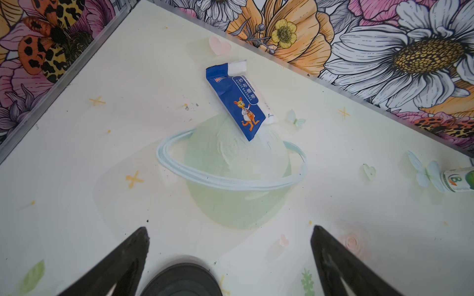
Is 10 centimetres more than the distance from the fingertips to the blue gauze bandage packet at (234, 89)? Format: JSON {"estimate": false}
